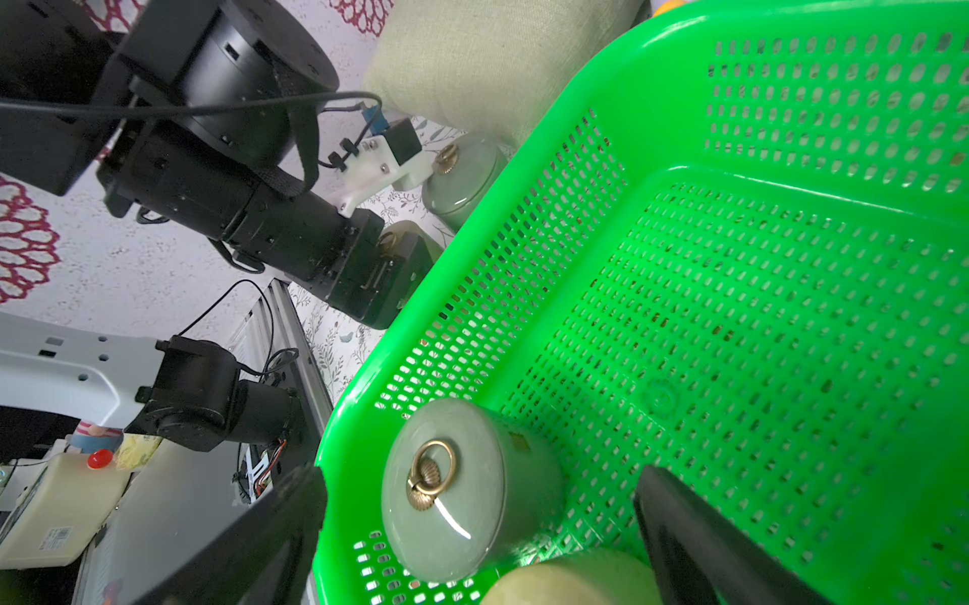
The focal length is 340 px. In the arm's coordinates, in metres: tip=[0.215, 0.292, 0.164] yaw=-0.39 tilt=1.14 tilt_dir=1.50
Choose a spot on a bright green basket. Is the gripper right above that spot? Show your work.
Bright green basket: pixel (694, 293)
Spot straight below the gripper: (623, 513)
Error right in the image: about 0.072 m
Error up in the image: about 0.117 m
Image right, in the arm's axes = (cos(yaw), sin(yaw)) = (cos(-0.39), sin(-0.39)) = (0.925, -0.380)
Image up, in the arm's axes = (-sin(yaw), cos(yaw)) = (0.380, 0.925)
Move = error right * image right + error up * image up = 0.072 * (0.925, -0.380) + 0.117 * (0.380, 0.925) = (0.111, 0.081) m
New position = tip + move = (0.215, 0.292) + (0.111, 0.081) = (0.326, 0.373) m
Distance to move = sqrt(0.111^2 + 0.081^2) = 0.137 m
Lined up (within 0.02 m)? 0.137 >= 0.02, so no
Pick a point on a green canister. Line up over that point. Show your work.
Green canister: pixel (472, 475)
Spot straight below the gripper: (623, 513)
Error right in the image: about -0.044 m
Error up in the image: about 0.011 m
Image right, in the arm's axes = (cos(yaw), sin(yaw)) = (cos(-0.39), sin(-0.39)) = (0.925, -0.380)
Image up, in the arm's axes = (-sin(yaw), cos(yaw)) = (0.380, 0.925)
Move = error right * image right + error up * image up = -0.044 * (0.925, -0.380) + 0.011 * (0.380, 0.925) = (-0.037, 0.027) m
New position = tip + move = (0.215, 0.292) + (-0.037, 0.027) = (0.178, 0.319) m
Distance to move = sqrt((-0.037)^2 + 0.027^2) = 0.046 m
Lined up already (within 0.02 m)? 0.046 >= 0.02, so no
